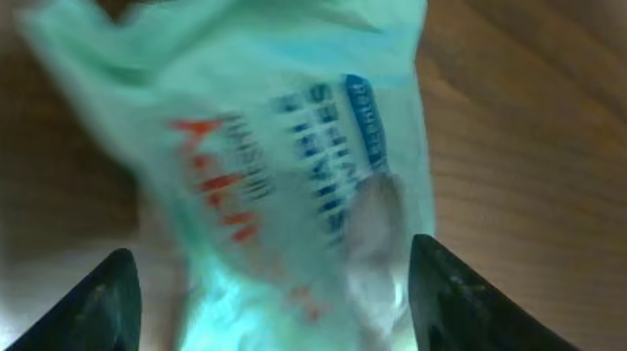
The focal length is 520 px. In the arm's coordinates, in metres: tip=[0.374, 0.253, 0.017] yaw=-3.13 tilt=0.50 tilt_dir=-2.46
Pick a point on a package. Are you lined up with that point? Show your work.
Package: at (243, 90)
Going straight down, the gripper lands at: (245, 272)
Error right in the image ≈ -0.002 m
Error up in the image ≈ 0.037 m
Image right, in the arm's axes = (cos(yaw), sin(yaw)) = (cos(-3.13), sin(-3.13)) = (-1.000, -0.012)
Image up, in the arm's axes = (-sin(yaw), cos(yaw)) = (0.012, -1.000)
Move = error right × image right + error up × image up = -0.002 × (-1.000, -0.012) + 0.037 × (0.012, -1.000) = (0.002, -0.037) m
Target = tip + move = (0.374, 0.253) + (0.002, -0.037) = (0.376, 0.216) m
Distance to move = √(0.002² + (-0.037)²) = 0.037 m
Lined up (within 0.02 m)? 0.037 ≥ 0.02, so no
